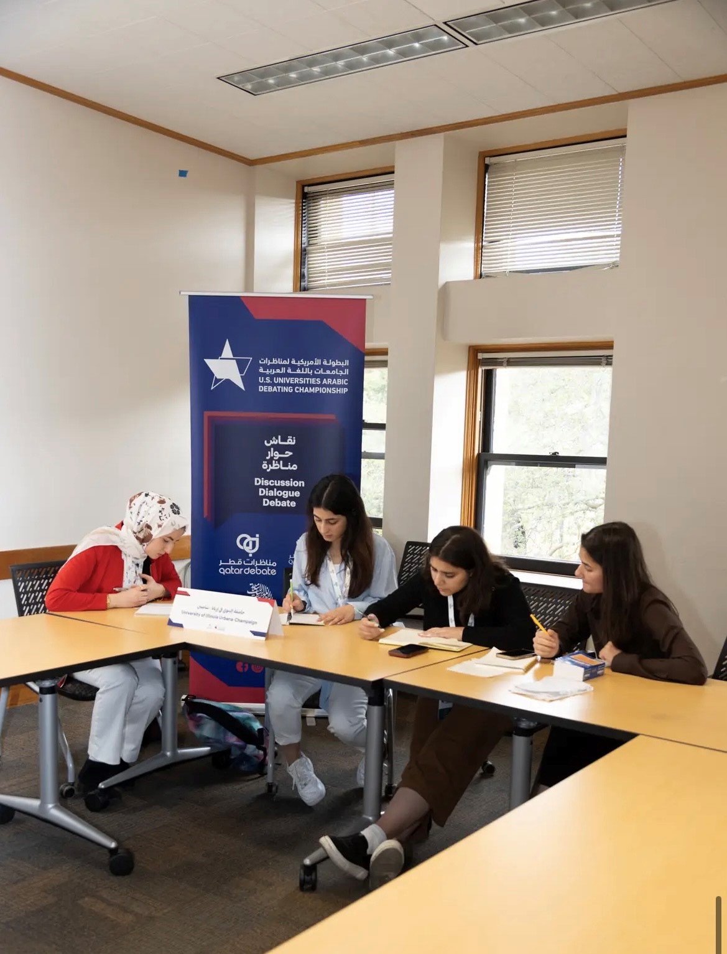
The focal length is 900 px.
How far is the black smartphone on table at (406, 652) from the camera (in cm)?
302.5
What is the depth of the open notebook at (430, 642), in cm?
318.8
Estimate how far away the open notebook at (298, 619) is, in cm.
351.6
